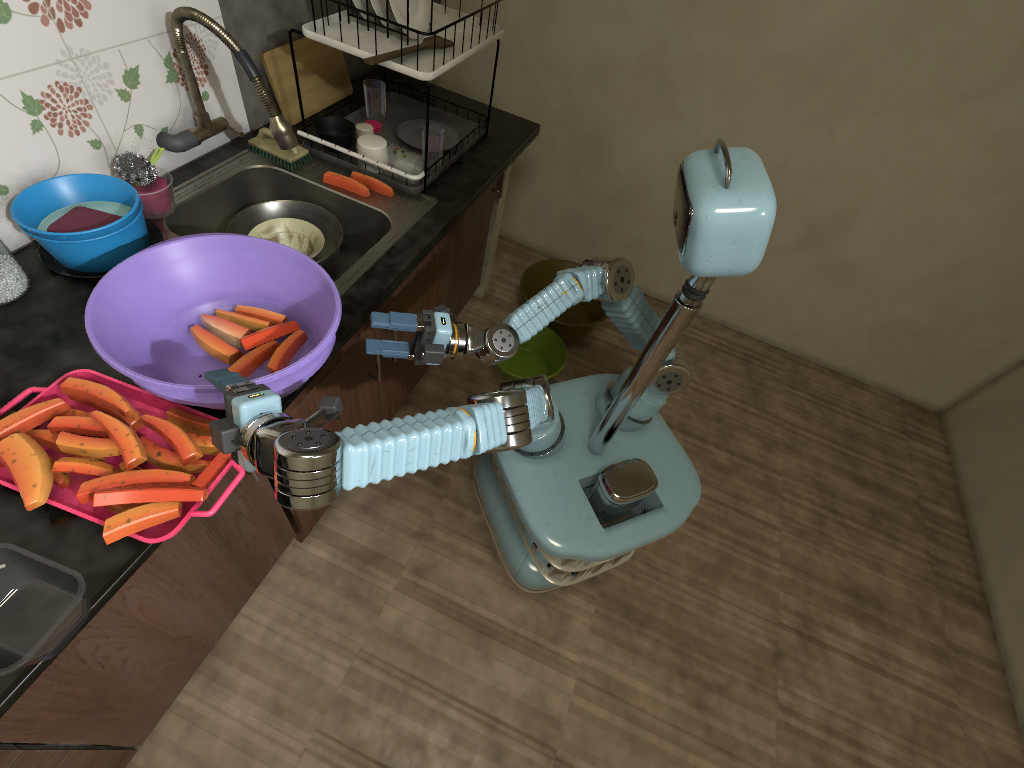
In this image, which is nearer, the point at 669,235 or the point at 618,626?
the point at 618,626

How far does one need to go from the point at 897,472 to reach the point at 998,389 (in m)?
0.598

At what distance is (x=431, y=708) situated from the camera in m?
1.281

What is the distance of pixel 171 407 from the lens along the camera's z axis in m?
0.776

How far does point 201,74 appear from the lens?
1134 mm

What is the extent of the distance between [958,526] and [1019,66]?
1.678 metres

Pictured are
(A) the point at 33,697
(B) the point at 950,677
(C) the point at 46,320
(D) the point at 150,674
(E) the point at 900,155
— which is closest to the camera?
(A) the point at 33,697

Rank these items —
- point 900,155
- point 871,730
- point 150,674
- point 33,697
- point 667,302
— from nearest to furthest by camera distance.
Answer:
point 33,697 → point 150,674 → point 871,730 → point 900,155 → point 667,302

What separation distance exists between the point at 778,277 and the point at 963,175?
0.682 metres

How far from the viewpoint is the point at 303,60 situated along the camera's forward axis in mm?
1370

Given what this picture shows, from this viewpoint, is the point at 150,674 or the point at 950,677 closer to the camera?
the point at 150,674

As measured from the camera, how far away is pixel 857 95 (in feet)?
5.451

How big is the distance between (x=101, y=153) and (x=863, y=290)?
2.671 metres

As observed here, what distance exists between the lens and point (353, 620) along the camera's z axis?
4.508 feet

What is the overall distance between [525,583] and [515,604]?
0.380ft

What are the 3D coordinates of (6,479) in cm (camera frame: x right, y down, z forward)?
(-71.5, 13.5, 67.2)

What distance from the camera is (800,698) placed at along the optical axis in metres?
1.462

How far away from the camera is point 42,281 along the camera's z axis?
901 mm

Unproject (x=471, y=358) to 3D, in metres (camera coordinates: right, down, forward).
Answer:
(-0.175, -0.110, 2.053)

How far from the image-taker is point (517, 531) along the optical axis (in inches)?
57.00

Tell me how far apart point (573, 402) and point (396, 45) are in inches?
39.65

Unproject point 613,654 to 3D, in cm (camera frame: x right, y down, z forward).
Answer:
(30.8, 82.2, 144.3)

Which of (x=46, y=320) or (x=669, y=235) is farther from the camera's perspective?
(x=669, y=235)
